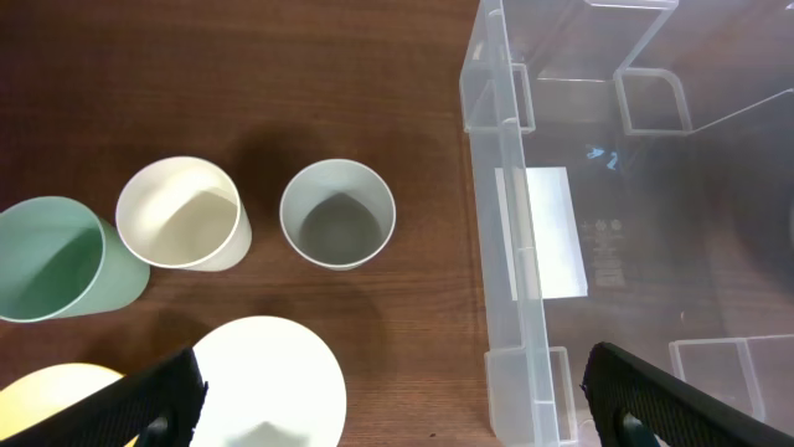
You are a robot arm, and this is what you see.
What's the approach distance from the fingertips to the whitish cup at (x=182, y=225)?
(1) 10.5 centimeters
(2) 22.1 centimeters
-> 2
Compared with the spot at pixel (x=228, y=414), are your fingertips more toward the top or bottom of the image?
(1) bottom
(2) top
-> 2
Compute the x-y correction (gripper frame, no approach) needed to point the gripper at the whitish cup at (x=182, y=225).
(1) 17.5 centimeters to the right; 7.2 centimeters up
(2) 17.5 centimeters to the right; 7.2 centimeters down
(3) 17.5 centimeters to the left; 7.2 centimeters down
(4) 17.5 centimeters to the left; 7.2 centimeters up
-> 3
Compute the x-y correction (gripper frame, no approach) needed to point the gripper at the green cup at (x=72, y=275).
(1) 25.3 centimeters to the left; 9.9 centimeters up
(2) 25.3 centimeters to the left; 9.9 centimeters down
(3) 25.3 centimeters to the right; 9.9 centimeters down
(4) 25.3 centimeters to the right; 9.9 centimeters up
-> 2
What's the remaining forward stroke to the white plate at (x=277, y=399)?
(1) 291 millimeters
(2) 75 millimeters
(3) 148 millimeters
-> 3
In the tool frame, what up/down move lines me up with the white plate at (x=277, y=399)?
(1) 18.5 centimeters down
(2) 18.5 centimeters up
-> 1
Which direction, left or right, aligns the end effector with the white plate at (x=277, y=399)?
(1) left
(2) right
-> 1
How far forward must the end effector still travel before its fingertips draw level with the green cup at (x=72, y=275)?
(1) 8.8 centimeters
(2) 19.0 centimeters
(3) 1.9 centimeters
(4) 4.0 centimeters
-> 2
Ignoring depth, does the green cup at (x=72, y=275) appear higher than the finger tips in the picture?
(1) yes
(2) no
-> 1
